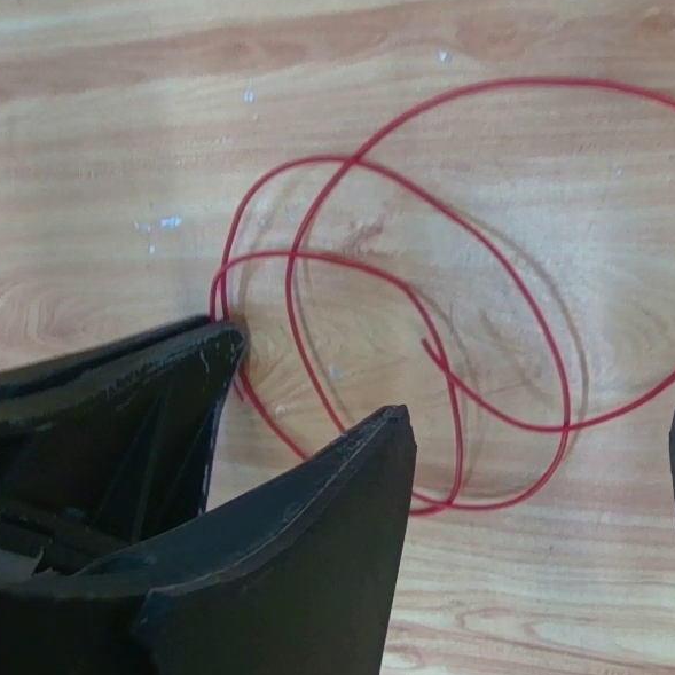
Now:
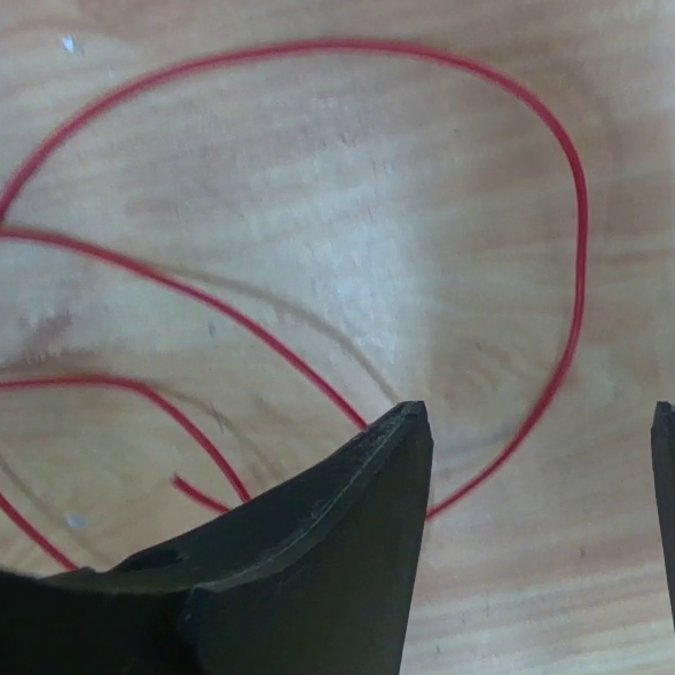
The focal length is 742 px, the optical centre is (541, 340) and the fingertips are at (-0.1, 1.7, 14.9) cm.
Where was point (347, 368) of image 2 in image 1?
[550, 307]
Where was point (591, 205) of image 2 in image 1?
out of view
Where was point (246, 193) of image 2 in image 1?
[521, 170]
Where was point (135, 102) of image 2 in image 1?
[470, 98]
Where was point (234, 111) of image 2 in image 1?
[529, 116]
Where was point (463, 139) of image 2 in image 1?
out of view
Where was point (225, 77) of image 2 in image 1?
[530, 93]
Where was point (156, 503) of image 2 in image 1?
[391, 373]
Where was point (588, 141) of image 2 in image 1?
out of view
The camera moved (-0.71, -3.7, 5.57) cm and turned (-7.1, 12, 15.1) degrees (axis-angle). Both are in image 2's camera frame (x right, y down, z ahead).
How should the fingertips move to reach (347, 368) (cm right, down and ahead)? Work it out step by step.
Same point in image 1: (550, 307)
Lens distortion: small
With the camera's turn undone = (550, 307) rotated by (7.1, -12, -15.1) degrees = (372, 233)
Disparity in y = 233 - 368 = -135 px
Pixels from centre = 233 - 340 = -107 px
Depth = (focal length * move down - pixels from centre * move ahead) / disparity = (742 * (-3.7) - (-107) * 5.57) / (-135) = (-2745.4 - (-595.99)) / (-135) = -2149.41 / (-135) = 15.9 cm
Right of the camera = (x - centre x) * depth / focal length = (347 - 541) * 15.9 / 742 = -4.2 cm
Down from the camera = (y - centre y) * depth / focal length = (368 - 340) * 15.9 / 742 = 0.6 cm
From the fingertips = (right, down, depth) - fingertips = (-4.2, 0.6, 15.9) - (-0.1, 1.7, 14.9) = (-4.1, -1.1, 1.0) cm
Between the fingers? maybe
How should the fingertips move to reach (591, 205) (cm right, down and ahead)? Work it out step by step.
Same point in image 1: out of view, so can't triangulate
Depth ≈ 14.6 cm
Right of the camera = (x - centre x) * depth / focal length = (591 - 541) * 14.6 / 742 = 1.0 cm
Down from the camera = (y - centre y) * depth / focal length = (205 - 340) * 14.6 / 742 = -2.7 cm
From the fingertips = (right, down, depth) - fingertips = (1.0, -2.7, 14.6) - (-0.1, 1.7, 14.9) = (1.1, -4.4, -0.3) cm
Between the fingers? no
